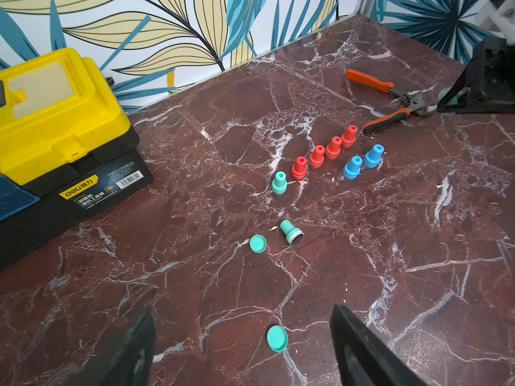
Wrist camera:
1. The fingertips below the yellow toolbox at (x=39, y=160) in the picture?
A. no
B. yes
B
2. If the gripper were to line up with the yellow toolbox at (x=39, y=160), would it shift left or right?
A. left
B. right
A
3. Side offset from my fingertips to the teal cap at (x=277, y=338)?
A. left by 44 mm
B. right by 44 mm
B
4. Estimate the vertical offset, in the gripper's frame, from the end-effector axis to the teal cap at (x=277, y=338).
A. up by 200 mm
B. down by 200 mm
B
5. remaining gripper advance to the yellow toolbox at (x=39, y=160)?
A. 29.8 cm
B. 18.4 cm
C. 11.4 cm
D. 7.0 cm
B
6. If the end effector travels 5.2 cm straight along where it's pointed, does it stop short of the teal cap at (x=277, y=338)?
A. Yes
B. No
A
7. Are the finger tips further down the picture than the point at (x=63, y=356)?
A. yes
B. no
B
